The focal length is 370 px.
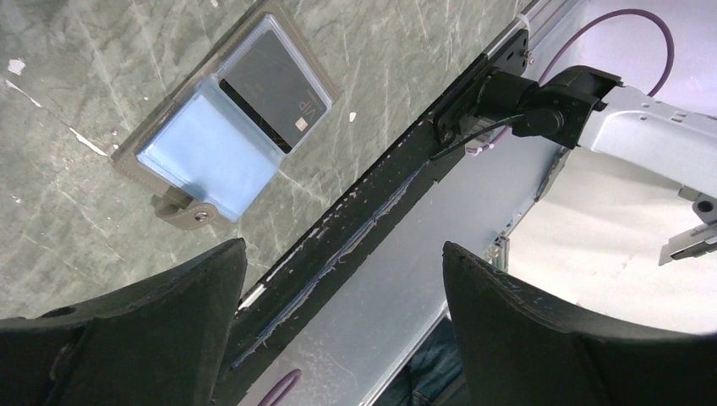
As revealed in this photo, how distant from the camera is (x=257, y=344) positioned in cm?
42.0

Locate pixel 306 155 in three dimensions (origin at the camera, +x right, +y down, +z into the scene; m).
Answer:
(-0.048, -0.047, 0.343)

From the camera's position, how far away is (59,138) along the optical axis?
210 millimetres

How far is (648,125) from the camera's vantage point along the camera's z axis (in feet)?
1.154

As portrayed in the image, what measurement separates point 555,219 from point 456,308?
57.42 inches

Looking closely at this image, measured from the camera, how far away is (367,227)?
0.461 m

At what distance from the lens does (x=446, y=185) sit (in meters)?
0.559

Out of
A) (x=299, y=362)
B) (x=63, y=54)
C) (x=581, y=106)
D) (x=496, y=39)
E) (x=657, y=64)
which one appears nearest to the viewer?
(x=63, y=54)

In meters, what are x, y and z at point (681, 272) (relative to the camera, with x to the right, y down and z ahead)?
(1.077, 0.224, 1.201)

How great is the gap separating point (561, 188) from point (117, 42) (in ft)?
4.322

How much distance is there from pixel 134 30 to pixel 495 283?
0.772 ft

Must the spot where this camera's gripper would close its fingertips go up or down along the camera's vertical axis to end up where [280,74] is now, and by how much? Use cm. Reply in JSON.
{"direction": "up", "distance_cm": 11.5}

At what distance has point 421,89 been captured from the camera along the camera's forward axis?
41.3 cm

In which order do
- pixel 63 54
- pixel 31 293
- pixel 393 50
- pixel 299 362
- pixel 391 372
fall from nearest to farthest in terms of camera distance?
pixel 63 54, pixel 31 293, pixel 393 50, pixel 299 362, pixel 391 372

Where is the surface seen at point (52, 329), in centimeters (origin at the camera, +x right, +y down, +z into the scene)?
(-4.9, 2.0, 5.7)

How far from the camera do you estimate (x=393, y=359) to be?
76.5 centimetres

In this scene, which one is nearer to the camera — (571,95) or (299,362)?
(571,95)

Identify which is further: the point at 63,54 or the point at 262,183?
the point at 262,183

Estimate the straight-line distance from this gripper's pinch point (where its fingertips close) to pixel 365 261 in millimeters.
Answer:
360

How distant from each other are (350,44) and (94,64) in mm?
192

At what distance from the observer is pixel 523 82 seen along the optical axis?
0.449 metres

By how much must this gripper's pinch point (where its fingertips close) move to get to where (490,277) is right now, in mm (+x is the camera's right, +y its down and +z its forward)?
(43, 3, -49)

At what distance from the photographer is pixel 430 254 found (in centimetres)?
64.2

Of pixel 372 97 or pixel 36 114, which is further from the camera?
pixel 372 97

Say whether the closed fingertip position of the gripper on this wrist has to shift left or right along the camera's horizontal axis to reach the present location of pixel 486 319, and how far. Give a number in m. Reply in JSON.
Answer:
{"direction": "right", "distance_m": 0.041}

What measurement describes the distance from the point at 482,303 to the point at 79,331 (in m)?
0.091

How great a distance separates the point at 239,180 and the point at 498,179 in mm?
545
